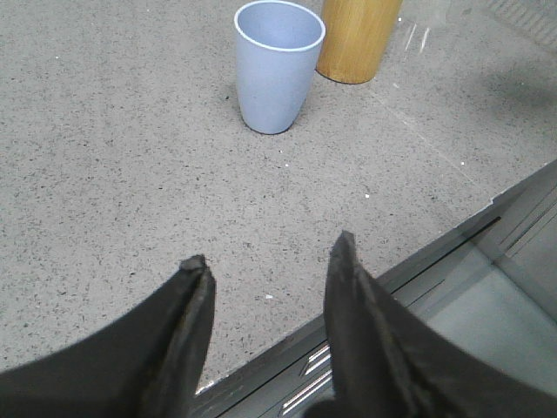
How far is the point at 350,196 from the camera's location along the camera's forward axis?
39.3 cm

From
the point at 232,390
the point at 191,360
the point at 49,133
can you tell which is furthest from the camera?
the point at 49,133

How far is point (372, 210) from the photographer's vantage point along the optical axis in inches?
15.18

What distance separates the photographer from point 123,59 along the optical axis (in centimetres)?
47.8

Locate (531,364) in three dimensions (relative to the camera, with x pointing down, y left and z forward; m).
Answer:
(0.504, -0.728, 1.241)

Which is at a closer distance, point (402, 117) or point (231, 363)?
point (231, 363)

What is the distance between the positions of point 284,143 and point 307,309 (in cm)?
17.4

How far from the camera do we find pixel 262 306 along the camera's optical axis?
314 millimetres

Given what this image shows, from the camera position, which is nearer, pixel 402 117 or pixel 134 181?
pixel 134 181

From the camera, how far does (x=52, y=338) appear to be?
0.28 meters

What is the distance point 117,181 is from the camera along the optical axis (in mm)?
370

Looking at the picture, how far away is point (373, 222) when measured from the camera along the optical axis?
0.38m

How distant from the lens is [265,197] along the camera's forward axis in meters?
0.38

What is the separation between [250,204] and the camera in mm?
373

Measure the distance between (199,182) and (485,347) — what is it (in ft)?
3.93

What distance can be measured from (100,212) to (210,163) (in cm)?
10.4

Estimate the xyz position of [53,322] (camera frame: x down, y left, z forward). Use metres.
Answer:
(0.089, 0.152, 0.289)

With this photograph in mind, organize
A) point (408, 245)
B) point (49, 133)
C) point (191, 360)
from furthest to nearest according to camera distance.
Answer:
point (49, 133) > point (408, 245) > point (191, 360)

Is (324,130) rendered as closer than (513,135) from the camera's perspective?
Yes

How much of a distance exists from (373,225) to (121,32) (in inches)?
14.66

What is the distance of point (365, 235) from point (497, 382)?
0.993 ft

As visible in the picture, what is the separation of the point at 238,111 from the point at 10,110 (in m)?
0.22

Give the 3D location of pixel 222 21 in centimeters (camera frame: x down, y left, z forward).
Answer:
(-21.8, 7.4, 55.5)
